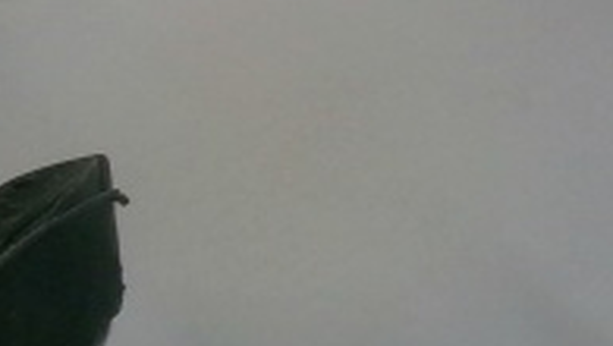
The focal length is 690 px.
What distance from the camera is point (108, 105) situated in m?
0.279

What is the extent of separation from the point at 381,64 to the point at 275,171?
8.1 cm

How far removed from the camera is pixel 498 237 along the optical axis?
0.684 feet

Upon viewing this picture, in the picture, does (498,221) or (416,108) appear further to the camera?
(416,108)

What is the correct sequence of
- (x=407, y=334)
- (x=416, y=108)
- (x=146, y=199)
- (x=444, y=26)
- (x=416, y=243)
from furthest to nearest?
1. (x=444, y=26)
2. (x=416, y=108)
3. (x=146, y=199)
4. (x=416, y=243)
5. (x=407, y=334)

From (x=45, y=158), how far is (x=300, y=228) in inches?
3.92

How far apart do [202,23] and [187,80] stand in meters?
0.050

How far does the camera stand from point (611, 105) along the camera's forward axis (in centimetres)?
25.9

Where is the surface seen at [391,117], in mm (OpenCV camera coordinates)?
(33, -21, 260)

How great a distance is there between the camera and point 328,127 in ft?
0.846

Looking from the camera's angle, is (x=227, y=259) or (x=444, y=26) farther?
(x=444, y=26)

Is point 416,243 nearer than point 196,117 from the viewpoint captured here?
Yes

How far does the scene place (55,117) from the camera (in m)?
0.273

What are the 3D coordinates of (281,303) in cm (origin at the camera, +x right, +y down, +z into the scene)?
(-0.6, 3.7, 19.6)

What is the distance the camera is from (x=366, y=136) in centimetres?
25.2

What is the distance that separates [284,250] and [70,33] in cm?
17.8

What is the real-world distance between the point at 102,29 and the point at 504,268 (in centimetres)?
22.1

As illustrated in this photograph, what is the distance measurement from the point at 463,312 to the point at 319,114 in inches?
4.18

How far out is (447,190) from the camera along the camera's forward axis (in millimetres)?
227

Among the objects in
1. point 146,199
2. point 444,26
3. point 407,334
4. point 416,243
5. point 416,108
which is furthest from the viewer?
point 444,26

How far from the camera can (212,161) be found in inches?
9.72

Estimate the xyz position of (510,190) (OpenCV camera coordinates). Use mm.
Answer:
(69, 6, 225)

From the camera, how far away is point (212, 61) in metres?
0.300
